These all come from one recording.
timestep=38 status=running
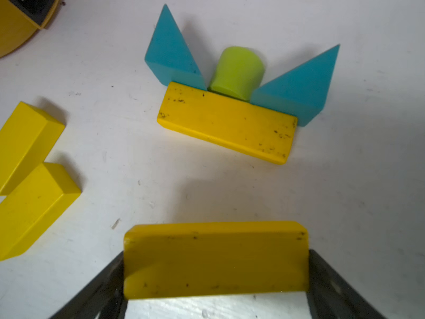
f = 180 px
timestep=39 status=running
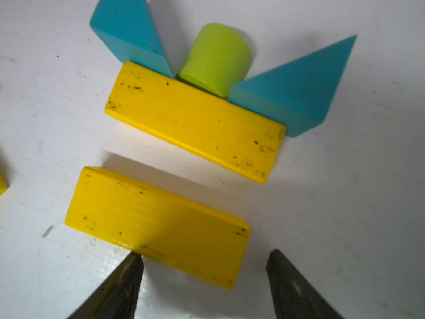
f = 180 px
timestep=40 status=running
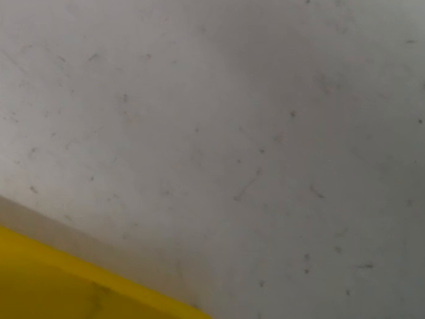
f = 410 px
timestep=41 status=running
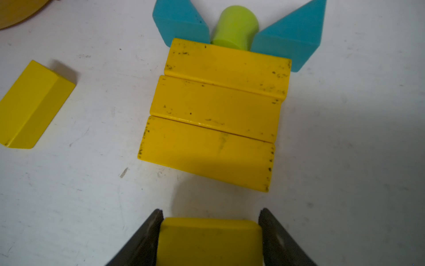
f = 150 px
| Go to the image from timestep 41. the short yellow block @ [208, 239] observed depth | 8.3 centimetres. |
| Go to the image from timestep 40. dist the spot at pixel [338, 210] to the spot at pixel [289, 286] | 2.5 centimetres. |
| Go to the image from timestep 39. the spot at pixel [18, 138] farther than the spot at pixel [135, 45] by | 2.5 centimetres. |
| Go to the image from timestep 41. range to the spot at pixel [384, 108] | 11.3 centimetres. |
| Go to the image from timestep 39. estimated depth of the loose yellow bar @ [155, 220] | 8.8 centimetres. |
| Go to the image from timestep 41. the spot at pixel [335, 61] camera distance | 12.1 centimetres. |
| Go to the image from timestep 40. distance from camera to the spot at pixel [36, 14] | 9.9 centimetres. |
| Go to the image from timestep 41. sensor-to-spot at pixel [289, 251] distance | 6.3 centimetres. |
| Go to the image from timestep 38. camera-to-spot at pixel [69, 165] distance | 14.3 centimetres. |
